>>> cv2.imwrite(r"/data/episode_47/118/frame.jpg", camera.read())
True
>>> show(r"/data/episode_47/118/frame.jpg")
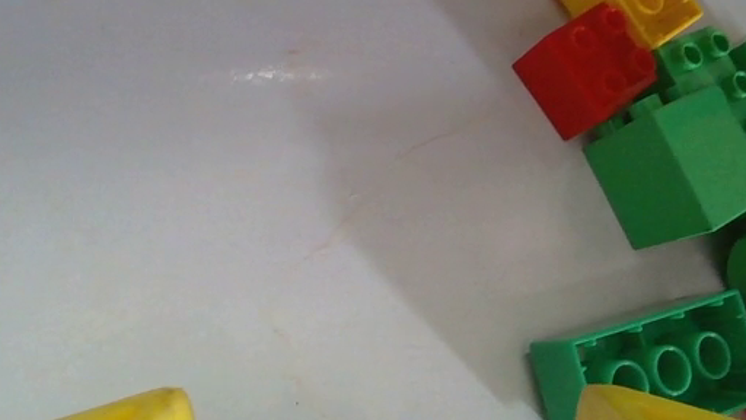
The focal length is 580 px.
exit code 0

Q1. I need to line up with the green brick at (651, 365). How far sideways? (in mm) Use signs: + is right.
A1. 74

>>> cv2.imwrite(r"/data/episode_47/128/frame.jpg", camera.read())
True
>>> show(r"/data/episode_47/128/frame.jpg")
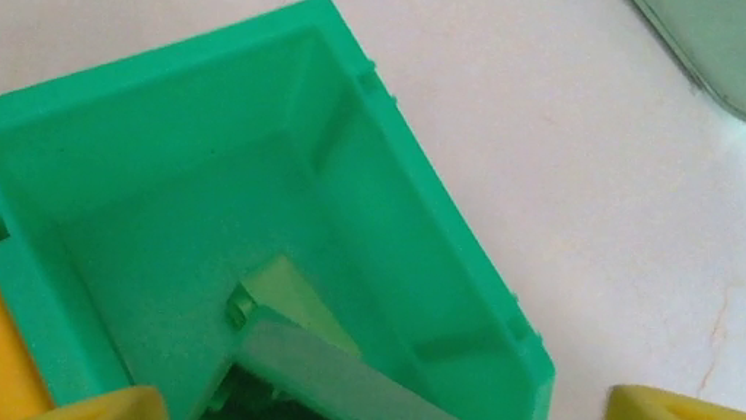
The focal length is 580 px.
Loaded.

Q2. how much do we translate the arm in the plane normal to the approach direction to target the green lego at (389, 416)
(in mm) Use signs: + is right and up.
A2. (0, 13)

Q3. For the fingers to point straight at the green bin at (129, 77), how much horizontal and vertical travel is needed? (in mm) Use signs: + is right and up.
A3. (-73, 34)

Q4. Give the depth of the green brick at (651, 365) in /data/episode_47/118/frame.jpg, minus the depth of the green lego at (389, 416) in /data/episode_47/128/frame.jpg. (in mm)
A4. 79

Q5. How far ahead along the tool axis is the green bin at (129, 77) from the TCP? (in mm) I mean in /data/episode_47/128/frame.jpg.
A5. 92

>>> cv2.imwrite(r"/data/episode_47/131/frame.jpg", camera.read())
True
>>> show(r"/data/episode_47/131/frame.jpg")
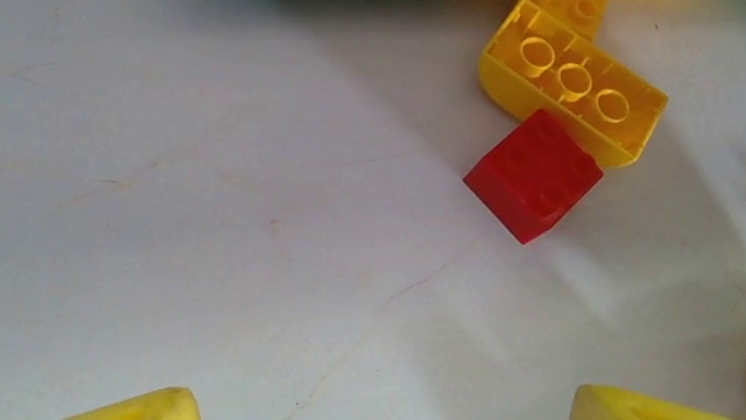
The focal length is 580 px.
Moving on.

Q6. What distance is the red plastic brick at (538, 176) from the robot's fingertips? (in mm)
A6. 114

